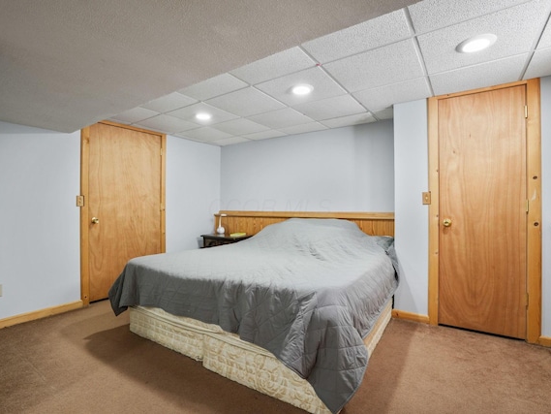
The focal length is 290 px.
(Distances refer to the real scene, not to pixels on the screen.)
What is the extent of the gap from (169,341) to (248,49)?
2088 millimetres

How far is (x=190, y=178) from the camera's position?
4.36 metres

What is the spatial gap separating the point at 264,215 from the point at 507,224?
2757 mm

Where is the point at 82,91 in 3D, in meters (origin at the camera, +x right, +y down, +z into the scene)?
(-1.23, -0.73, 1.79)

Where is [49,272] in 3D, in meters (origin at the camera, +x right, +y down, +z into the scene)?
(-2.32, 0.68, 2.88)

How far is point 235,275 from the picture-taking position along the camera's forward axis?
1924mm

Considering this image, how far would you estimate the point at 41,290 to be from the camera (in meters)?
2.82

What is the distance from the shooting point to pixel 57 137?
2923 mm

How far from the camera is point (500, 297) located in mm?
2448

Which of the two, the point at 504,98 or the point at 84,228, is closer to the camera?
the point at 504,98

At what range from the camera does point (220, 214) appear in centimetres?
469

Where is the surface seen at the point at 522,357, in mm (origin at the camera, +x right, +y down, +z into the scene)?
(1794, 1092, 2118)

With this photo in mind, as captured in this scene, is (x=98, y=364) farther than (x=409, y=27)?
Yes

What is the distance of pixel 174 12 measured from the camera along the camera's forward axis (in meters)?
1.08

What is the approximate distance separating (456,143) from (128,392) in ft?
10.4

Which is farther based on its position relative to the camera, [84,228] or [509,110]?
[84,228]

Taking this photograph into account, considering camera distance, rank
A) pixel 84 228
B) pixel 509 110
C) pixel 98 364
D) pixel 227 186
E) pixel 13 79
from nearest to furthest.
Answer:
pixel 13 79 → pixel 98 364 → pixel 509 110 → pixel 84 228 → pixel 227 186

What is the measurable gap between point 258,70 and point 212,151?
9.08ft

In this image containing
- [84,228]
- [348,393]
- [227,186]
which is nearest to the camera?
[348,393]

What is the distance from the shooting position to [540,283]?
7.58 feet

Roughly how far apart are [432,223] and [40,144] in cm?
390

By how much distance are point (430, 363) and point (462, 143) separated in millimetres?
1869

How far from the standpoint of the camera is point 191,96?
2586mm
